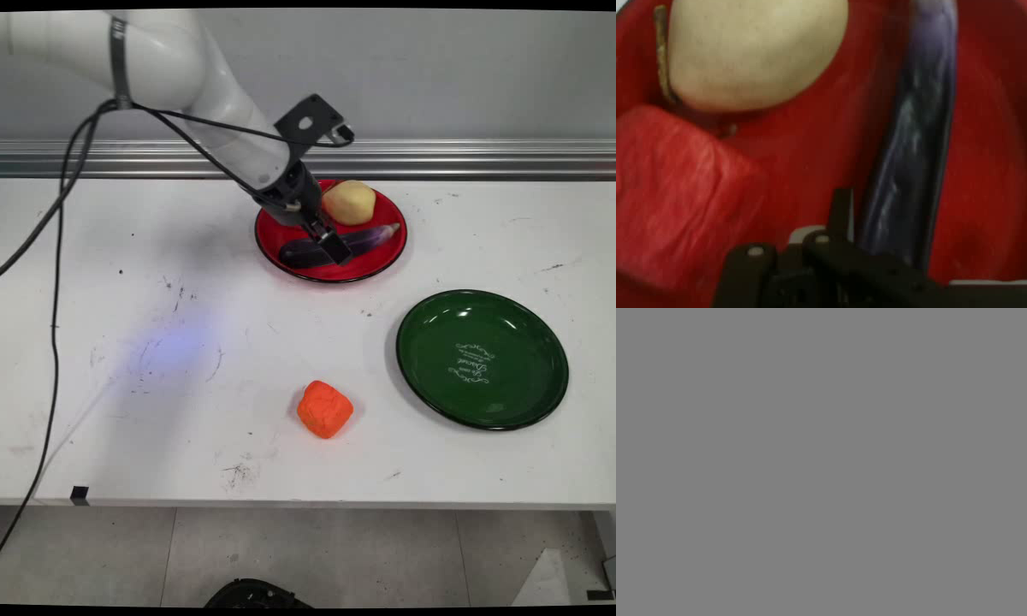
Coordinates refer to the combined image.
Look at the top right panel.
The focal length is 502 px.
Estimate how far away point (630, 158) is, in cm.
19.4
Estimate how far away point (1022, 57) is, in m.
0.25
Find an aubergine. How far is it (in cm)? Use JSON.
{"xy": [915, 126], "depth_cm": 23.6}
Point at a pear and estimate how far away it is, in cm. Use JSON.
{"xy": [752, 17], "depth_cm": 21.0}
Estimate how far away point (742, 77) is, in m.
0.22
